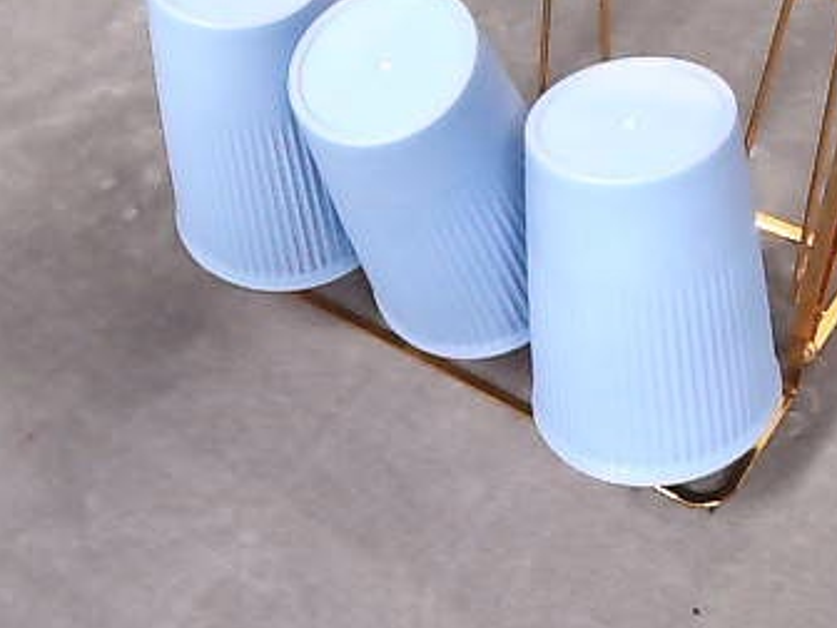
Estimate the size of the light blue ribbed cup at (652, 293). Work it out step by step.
Physical size ~ 12.3 cm
Edge pixels: (644, 57), (660, 481)
Size in the image = sqrt((660 - 644)**2 + (481 - 57)**2) = 424 px
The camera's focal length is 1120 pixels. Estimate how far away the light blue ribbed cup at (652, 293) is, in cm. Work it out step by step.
Depth = focal length * physical size / size in the image = 1120 * 12.3 / 424 = 32.5 cm
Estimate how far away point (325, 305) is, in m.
0.46
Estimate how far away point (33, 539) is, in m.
0.42
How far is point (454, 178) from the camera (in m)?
0.31
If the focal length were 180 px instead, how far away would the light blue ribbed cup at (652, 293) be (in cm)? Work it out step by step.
Depth = focal length * physical size / size in the image = 180 * 12.3 / 424 = 5.2 cm
